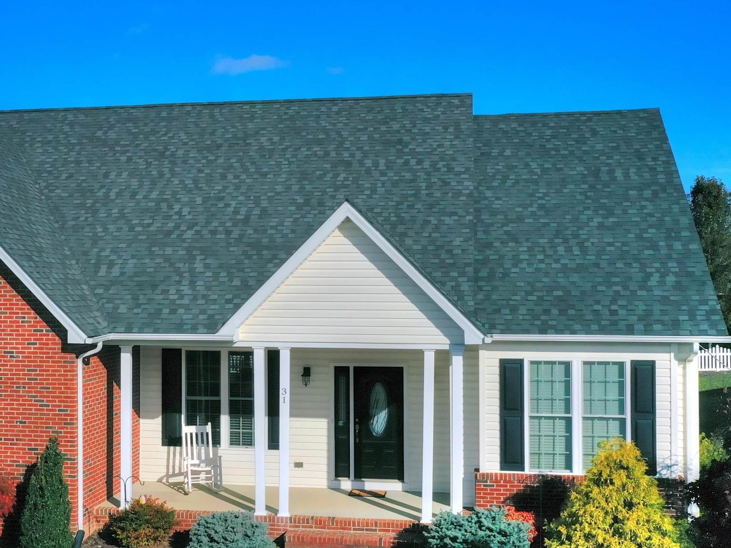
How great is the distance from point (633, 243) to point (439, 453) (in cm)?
523

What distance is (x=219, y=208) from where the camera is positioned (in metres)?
17.7

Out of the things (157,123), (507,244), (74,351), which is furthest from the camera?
(157,123)

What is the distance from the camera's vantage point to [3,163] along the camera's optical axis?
17446mm

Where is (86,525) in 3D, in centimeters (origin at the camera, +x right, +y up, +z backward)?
(-457, -415, -1402)

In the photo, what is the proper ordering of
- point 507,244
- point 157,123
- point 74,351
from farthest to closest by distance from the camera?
1. point 157,123
2. point 507,244
3. point 74,351

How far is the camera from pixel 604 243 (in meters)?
16.8

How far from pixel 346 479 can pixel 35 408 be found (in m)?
6.10

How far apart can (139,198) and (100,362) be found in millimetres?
4306

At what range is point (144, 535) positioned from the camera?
1382cm

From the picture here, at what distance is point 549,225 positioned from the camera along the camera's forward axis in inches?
681

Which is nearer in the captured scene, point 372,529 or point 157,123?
point 372,529

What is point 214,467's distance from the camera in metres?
16.7

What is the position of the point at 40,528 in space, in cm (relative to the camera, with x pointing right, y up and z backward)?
(-487, -383, -1274)

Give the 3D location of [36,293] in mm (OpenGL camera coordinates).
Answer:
(-5357, -314, -13820)

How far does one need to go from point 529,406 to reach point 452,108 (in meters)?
7.56

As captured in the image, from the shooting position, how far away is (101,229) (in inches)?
678

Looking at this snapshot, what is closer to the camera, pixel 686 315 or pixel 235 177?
pixel 686 315

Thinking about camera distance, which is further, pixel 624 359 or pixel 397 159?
pixel 397 159

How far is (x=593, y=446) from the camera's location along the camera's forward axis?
604 inches

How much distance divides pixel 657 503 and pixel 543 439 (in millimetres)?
2210

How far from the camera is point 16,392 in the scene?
1396 cm

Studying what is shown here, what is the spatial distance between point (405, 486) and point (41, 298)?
7603 mm
